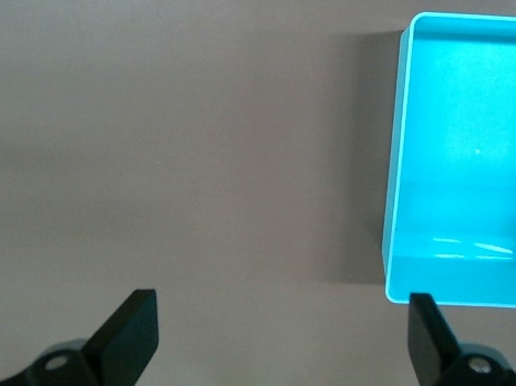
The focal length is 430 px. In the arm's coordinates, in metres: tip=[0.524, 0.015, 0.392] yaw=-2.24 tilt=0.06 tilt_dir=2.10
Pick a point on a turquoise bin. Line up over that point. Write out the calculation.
Turquoise bin: at (513, 117)
Going straight down, the gripper lands at: (309, 148)
Error right in the picture ≈ 0.236 m
Error up in the picture ≈ 0.031 m
Picture right, in the arm's axes = (cos(yaw), sin(yaw)) = (cos(-2.24), sin(-2.24)) = (-0.620, -0.784)
Picture up, in the arm's axes = (-sin(yaw), cos(yaw)) = (0.784, -0.620)
Move = error right · picture right + error up · picture up = 0.236 · (-0.620, -0.784) + 0.031 · (0.784, -0.620) = (-0.122, -0.204) m
New position = tip + move = (0.524, 0.015) + (-0.122, -0.204) = (0.402, -0.189) m
Distance to move = √((-0.122)² + (-0.204)²) = 0.238 m
Lined up already (within 0.02 m)? 0.238 ≥ 0.02, so no
